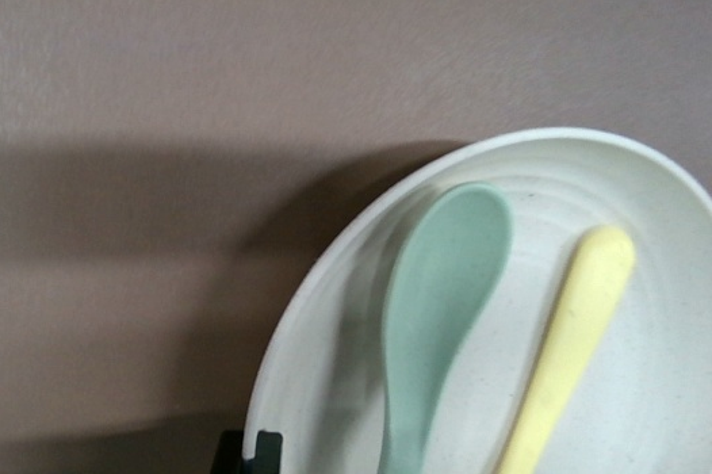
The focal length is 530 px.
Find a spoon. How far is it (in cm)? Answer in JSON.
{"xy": [451, 259], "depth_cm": 16.0}
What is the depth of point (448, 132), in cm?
16.8
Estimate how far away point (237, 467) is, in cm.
13.9
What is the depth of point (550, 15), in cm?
17.0
